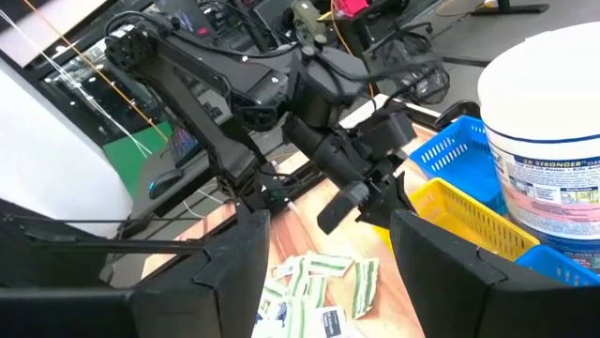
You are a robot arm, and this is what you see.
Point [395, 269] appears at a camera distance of 40.5 centimetres.
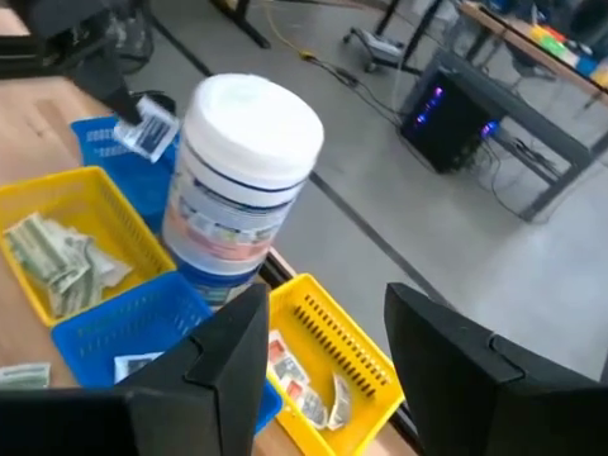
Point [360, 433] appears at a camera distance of 35.1 centimetres.
